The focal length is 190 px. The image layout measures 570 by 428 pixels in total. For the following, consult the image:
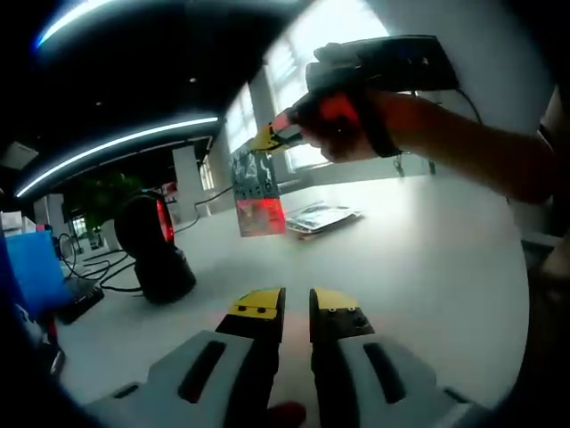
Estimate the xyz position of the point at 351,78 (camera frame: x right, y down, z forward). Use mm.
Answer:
(65, -135, 157)

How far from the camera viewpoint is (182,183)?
4.54m

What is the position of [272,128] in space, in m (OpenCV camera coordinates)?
(-0.023, -0.104, 0.236)

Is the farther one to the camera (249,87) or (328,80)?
(249,87)

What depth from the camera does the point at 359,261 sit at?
207 millimetres

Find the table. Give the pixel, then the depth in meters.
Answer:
(418, 250), 0.187 meters

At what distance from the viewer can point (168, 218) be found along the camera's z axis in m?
0.23

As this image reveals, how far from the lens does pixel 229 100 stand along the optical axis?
3426mm

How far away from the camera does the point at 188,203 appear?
4.61 meters

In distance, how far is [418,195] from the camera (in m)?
0.42

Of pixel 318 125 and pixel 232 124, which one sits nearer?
pixel 318 125

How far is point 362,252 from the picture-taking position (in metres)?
0.23

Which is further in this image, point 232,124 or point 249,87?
point 232,124

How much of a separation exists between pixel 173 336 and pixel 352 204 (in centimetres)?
50.2

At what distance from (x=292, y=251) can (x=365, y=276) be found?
0.446 ft

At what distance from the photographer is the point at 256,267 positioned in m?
0.25

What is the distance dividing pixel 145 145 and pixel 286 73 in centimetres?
389.6

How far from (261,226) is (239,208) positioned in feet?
0.16
